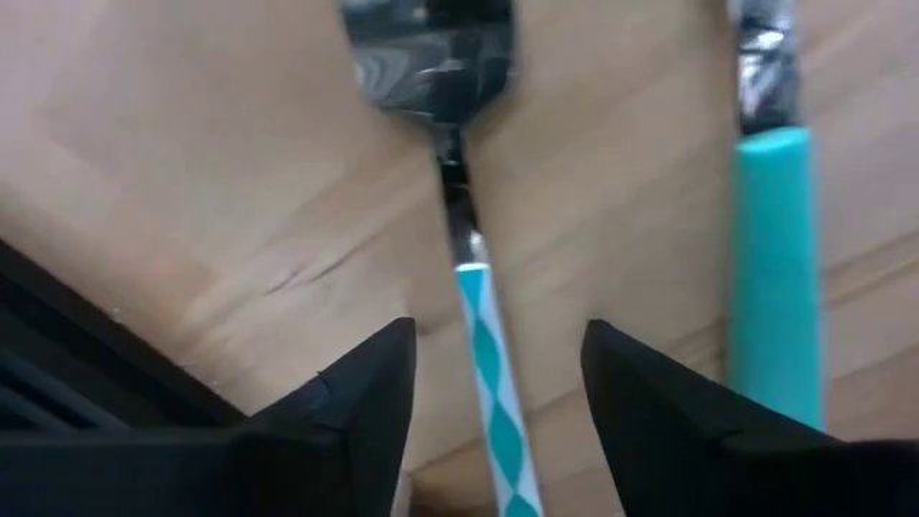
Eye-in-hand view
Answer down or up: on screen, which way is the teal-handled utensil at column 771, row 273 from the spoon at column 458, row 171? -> Down.
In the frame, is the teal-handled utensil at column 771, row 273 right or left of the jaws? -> Right.
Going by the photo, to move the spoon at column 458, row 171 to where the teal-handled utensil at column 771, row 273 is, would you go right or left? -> Right.
